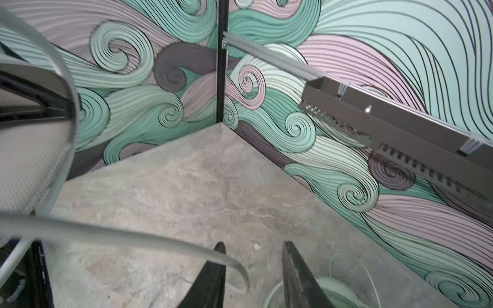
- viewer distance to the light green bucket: 37.3 cm
